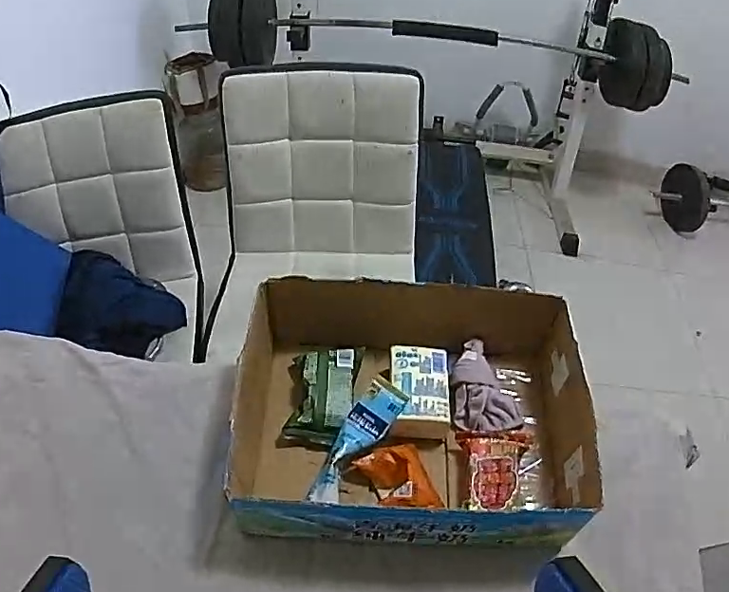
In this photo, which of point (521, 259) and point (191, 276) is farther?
point (521, 259)

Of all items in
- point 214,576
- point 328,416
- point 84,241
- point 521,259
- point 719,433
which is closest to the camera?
point 214,576

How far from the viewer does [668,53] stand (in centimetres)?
163.3

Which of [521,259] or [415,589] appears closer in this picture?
[415,589]

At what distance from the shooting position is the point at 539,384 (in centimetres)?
66.6

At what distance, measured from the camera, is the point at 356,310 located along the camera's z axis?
650mm

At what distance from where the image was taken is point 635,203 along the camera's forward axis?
235.2 cm

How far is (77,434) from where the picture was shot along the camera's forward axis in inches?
23.45

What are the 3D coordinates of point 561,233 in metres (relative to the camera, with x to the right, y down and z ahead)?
(0.735, -0.249, 2.094)

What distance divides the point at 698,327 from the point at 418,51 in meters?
1.42

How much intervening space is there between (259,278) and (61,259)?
42.3 cm

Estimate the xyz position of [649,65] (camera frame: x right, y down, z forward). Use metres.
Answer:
(0.925, -0.776, 1.631)

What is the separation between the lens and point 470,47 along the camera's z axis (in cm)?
205.0

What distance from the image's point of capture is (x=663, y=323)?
1.82 m

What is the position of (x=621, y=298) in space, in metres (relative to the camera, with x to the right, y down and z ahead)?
(0.891, -0.019, 1.891)

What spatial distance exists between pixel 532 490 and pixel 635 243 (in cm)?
184.8

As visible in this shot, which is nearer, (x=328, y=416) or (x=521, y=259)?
(x=328, y=416)

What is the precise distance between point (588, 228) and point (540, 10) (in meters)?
0.86

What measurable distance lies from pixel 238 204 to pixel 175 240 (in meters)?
0.15

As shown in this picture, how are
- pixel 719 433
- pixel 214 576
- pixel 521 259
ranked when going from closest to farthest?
pixel 214 576, pixel 719 433, pixel 521 259

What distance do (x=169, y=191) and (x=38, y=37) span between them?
1.789 ft

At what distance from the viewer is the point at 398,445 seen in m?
0.61

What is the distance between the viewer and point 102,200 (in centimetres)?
110.2
